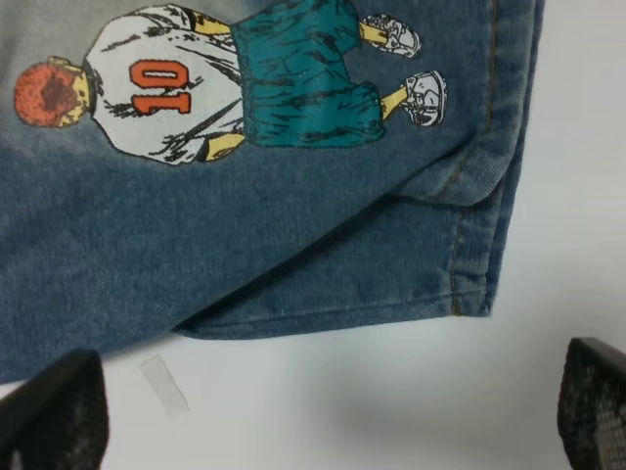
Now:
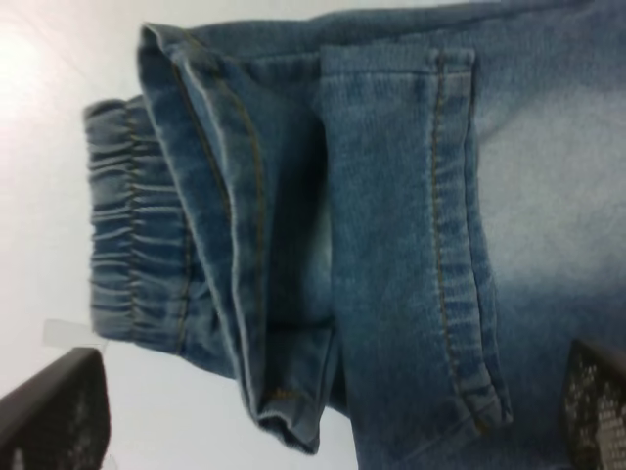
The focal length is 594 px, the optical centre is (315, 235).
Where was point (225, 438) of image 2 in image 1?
out of view
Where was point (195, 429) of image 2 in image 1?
out of view
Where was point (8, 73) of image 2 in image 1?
out of view
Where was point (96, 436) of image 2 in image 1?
on the gripper
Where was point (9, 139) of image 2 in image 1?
out of view
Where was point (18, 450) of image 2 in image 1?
on the gripper
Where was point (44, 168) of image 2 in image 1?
out of view
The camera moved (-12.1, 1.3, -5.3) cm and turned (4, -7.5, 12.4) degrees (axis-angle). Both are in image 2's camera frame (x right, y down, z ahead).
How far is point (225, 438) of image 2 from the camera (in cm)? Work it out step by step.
Match in image 1: out of view, so can't triangulate
Depth by eye ≈ 31.7 cm
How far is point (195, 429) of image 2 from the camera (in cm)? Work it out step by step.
Match in image 1: out of view, so can't triangulate
Depth by eye ≈ 31.5 cm
